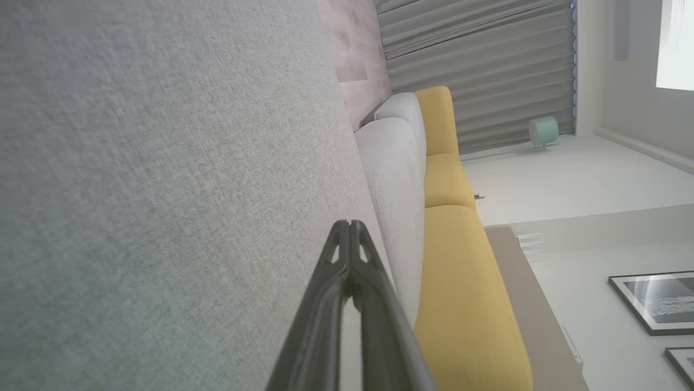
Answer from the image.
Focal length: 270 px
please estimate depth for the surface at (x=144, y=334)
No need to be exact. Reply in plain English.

Roughly 102 millimeters.

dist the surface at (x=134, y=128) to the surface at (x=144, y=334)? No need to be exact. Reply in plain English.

That's roughly 83 millimeters.

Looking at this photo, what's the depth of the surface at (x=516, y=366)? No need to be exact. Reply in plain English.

I'd estimate 739 millimeters.

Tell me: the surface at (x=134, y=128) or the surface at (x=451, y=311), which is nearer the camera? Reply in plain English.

The surface at (x=134, y=128).

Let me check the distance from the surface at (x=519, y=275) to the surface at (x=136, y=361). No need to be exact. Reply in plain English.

I'd say 1684 millimeters.

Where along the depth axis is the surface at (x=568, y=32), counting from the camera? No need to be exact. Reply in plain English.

The surface at (x=568, y=32) sits about 2676 millimeters away.

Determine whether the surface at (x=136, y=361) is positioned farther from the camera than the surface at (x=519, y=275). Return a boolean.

False

